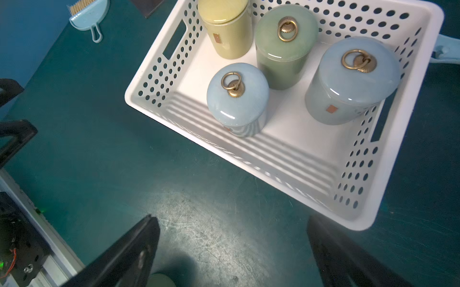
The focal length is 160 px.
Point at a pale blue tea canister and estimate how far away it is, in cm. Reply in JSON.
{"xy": [238, 91], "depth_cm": 19.5}
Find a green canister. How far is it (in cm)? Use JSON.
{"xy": [286, 29], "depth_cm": 20.1}
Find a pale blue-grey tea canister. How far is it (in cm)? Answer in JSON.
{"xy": [357, 77], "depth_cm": 17.8}
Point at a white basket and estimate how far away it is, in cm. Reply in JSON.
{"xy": [302, 154], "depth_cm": 25.7}
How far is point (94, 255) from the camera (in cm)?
29.2
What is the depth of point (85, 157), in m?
0.340
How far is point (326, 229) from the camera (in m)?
0.073
